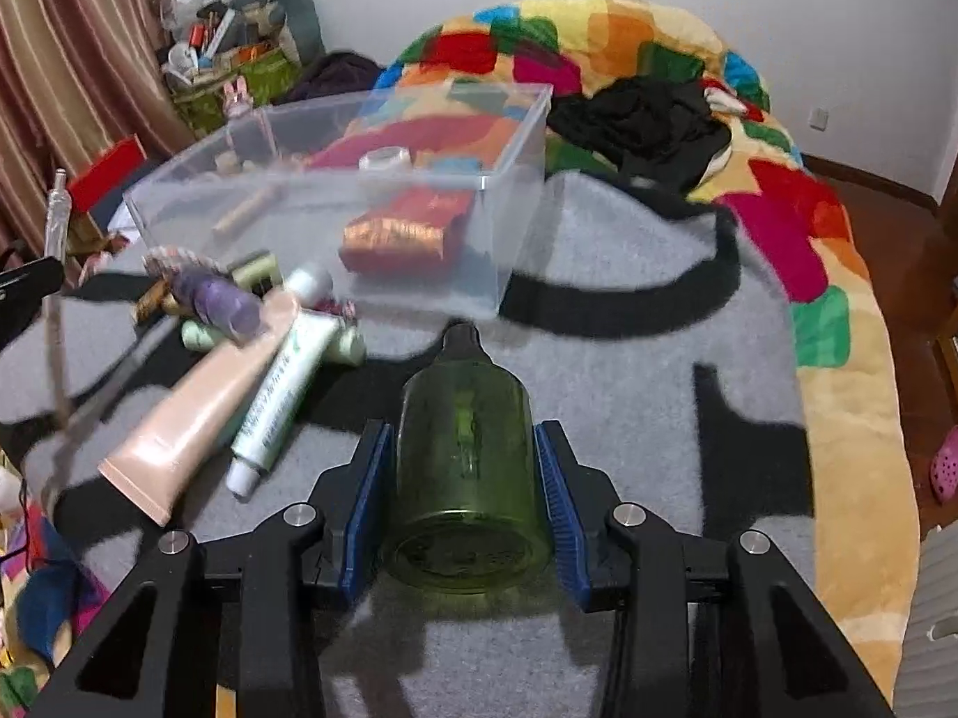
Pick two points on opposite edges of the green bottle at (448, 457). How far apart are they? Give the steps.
Actual size ≈ 3.4 cm
Edge pixels: (397, 452), (537, 468)
Apparent size = √((537 − 397)² + (468 − 452)²) = 141 px
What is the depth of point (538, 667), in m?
0.09
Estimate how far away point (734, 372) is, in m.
0.16
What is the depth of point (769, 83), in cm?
118.5
